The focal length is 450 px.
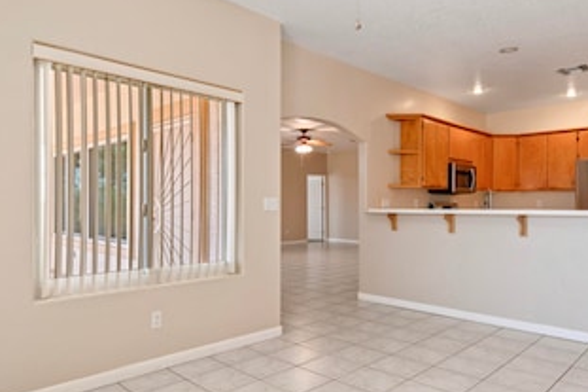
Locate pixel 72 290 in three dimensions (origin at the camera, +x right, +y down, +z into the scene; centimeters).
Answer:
(-138, 60, 277)

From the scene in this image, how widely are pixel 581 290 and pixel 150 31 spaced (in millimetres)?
4076

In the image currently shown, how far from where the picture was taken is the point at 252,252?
3744 millimetres

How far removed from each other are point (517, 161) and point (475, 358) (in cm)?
501

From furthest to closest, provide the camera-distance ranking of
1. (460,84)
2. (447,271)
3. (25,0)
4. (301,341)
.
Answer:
(460,84) → (447,271) → (301,341) → (25,0)

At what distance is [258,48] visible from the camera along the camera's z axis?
3.86m

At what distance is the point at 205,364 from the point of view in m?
3.24

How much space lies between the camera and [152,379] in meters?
2.95

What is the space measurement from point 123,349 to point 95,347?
19 centimetres

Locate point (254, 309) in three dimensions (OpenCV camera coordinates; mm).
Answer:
(-336, 973, 3749)

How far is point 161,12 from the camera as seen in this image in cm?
322

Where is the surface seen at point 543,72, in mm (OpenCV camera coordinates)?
(3007, -1464, 5429)

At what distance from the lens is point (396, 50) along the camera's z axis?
4.76m

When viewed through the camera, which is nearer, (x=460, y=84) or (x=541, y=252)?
(x=541, y=252)

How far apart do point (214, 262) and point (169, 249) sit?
1.46 feet

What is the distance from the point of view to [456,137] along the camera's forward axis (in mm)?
6652

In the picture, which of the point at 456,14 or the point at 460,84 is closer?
the point at 456,14

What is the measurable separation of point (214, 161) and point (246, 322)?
136cm

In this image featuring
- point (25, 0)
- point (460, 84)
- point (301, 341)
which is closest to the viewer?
point (25, 0)

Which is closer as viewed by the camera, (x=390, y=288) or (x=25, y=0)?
(x=25, y=0)

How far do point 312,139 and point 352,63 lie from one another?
4.54m

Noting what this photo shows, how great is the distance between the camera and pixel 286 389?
2.81 m

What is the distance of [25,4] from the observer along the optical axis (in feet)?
8.58
